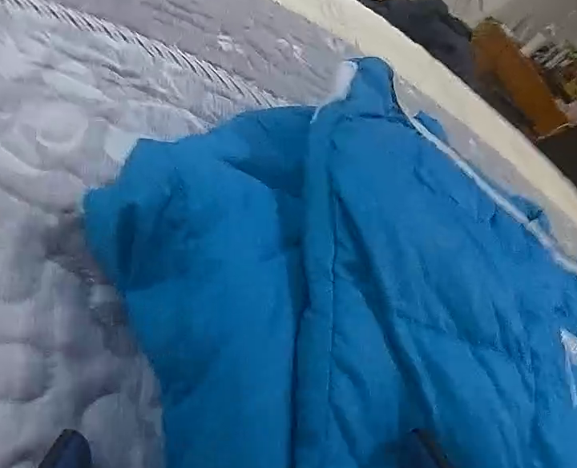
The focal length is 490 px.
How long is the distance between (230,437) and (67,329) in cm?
5.8

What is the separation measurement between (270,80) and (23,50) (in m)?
0.141

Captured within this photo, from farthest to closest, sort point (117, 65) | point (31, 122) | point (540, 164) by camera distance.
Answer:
point (540, 164)
point (117, 65)
point (31, 122)

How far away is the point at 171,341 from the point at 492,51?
3.001 m

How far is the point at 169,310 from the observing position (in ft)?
0.402

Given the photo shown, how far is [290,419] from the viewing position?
109 mm

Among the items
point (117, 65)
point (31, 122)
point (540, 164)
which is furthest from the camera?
point (540, 164)

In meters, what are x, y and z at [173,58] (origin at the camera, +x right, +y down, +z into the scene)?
(-0.056, -0.090, 0.234)

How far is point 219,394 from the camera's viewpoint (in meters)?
0.110

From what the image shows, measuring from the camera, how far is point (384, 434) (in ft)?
0.373

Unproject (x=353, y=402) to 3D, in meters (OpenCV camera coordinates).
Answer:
(0.016, 0.040, 0.114)

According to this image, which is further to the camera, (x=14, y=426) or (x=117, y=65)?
(x=117, y=65)

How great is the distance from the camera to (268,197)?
148 mm

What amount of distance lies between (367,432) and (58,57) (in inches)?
7.36

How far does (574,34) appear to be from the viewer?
2.683m

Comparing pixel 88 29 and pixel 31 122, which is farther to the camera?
pixel 88 29

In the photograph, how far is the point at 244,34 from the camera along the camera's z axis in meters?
0.297

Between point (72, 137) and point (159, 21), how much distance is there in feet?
0.381

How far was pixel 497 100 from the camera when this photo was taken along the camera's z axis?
6.653ft

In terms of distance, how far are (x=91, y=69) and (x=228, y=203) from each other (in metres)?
0.108

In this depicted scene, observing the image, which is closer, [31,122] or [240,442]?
[240,442]

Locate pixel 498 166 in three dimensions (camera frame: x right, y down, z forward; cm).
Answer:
(21.5, -7.6, 47.6)

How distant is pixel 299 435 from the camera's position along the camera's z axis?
10.7 centimetres
